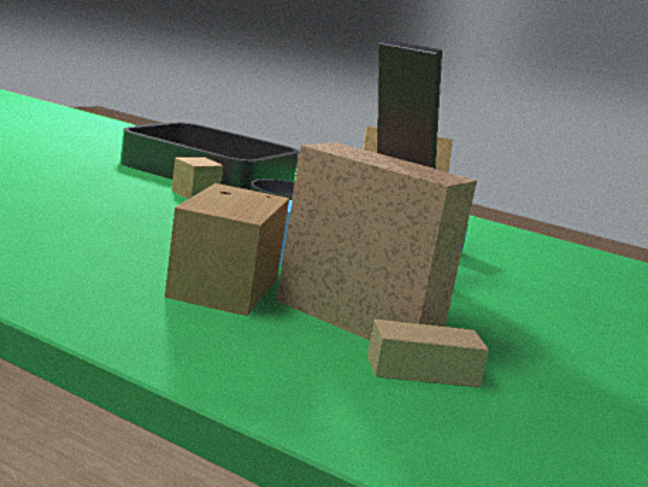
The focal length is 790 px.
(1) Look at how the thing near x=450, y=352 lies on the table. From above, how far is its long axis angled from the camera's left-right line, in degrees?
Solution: 7
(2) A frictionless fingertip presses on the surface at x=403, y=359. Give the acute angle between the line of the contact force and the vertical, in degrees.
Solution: 90
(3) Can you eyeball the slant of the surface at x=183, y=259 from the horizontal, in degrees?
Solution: 90
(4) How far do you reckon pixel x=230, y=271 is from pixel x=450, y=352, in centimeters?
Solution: 17
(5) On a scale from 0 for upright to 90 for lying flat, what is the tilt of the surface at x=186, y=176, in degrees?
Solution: 1
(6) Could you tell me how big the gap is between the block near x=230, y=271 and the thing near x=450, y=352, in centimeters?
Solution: 10
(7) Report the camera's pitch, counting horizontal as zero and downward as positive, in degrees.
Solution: 16
